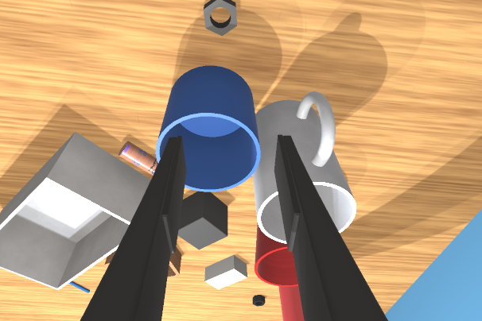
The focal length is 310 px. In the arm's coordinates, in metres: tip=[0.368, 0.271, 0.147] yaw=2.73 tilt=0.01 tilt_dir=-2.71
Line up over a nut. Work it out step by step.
Nut: at (215, 25)
Going straight down, the gripper lands at: (226, 5)
Error right in the image: about -0.009 m
Error up in the image: about -0.017 m
Image right, in the arm's axes = (cos(yaw), sin(yaw)) = (cos(2.73), sin(2.73)) = (-0.916, 0.400)
Image up, in the arm's axes = (-sin(yaw), cos(yaw)) = (-0.400, -0.916)
Move = error right * image right + error up * image up = -0.009 * (-0.916, 0.400) + (-0.017) * (-0.400, -0.916) = (0.015, 0.012) m
New position = tip + move = (0.368, 0.271) + (0.015, 0.012) = (0.383, 0.283) m
Length of the move = sqrt(0.015^2 + 0.012^2) = 0.019 m
Lined up already (within 0.02 m)? 0.019 < 0.02, so yes
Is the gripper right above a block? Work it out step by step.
Block: at (203, 219)
Going straight down, the gripper lands at: (226, 5)
Error right in the image: about -0.031 m
Error up in the image: about -0.221 m
Image right, in the arm's axes = (cos(yaw), sin(yaw)) = (cos(2.73), sin(2.73)) = (-0.916, 0.400)
Image up, in the arm's axes = (-sin(yaw), cos(yaw)) = (-0.400, -0.916)
Move = error right * image right + error up * image up = -0.031 * (-0.916, 0.400) + (-0.221) * (-0.400, -0.916) = (0.117, 0.190) m
New position = tip + move = (0.368, 0.271) + (0.117, 0.190) = (0.485, 0.461) m
Length of the move = sqrt(0.117^2 + 0.190^2) = 0.223 m
Lined up (within 0.02 m)? 0.223 >= 0.02, so no
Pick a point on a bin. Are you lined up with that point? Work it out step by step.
Bin: at (63, 219)
Going straight down, the gripper lands at: (226, 5)
Error right in the image: about -0.222 m
Error up in the image: about -0.271 m
Image right, in the arm's axes = (cos(yaw), sin(yaw)) = (cos(2.73), sin(2.73)) = (-0.916, 0.400)
Image up, in the arm's axes = (-sin(yaw), cos(yaw)) = (-0.400, -0.916)
Move = error right * image right + error up * image up = -0.222 * (-0.916, 0.400) + (-0.271) * (-0.400, -0.916) = (0.312, 0.159) m
New position = tip + move = (0.368, 0.271) + (0.312, 0.159) = (0.680, 0.430) m
Length of the move = sqrt(0.312^2 + 0.159^2) = 0.350 m
Lined up (within 0.02 m)? 0.350 >= 0.02, so no
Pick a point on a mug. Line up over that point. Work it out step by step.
Mug: at (307, 145)
Going straight down, the gripper lands at: (226, 5)
Error right in the image: about 0.063 m
Error up in the image: about -0.096 m
Image right, in the arm's axes = (cos(yaw), sin(yaw)) = (cos(2.73), sin(2.73)) = (-0.916, 0.400)
Image up, in the arm's axes = (-sin(yaw), cos(yaw)) = (-0.400, -0.916)
Move = error right * image right + error up * image up = 0.063 * (-0.916, 0.400) + (-0.096) * (-0.400, -0.916) = (-0.019, 0.113) m
New position = tip + move = (0.368, 0.271) + (-0.019, 0.113) = (0.349, 0.384) m
Length of the move = sqrt((-0.019)^2 + 0.113^2) = 0.115 m
Lined up already (within 0.02 m)? 0.115 >= 0.02, so no
